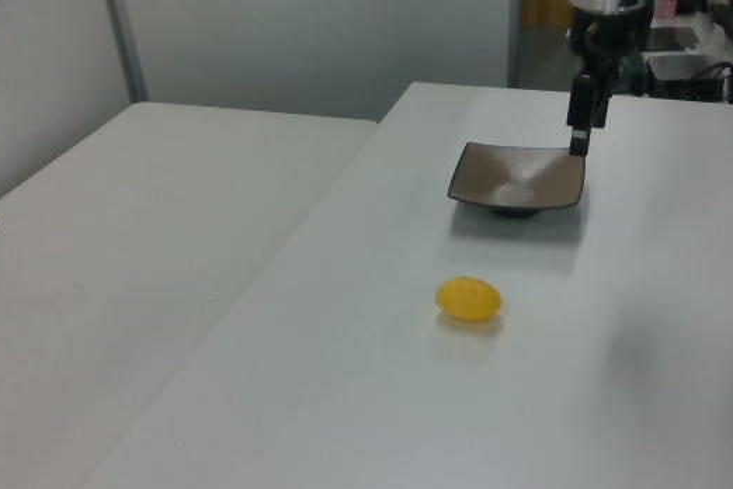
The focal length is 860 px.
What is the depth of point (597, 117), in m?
1.10
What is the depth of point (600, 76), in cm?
99.8
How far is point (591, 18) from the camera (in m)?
0.98
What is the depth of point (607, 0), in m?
0.94
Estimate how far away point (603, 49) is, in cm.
97.7
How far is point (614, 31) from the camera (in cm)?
96.5
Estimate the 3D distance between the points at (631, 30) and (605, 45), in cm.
3.3
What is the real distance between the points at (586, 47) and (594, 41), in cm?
1.2
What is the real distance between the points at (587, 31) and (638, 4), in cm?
5.9
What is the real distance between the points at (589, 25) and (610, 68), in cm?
8.0
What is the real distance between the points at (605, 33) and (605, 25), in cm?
0.8
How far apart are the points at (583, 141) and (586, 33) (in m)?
0.12
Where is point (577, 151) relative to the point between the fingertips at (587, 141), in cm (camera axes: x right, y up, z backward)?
-2.4, -2.1, 4.7
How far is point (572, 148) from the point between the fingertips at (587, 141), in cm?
5.8
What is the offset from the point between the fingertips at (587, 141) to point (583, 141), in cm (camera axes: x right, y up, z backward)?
-2.0, -1.2, 5.7
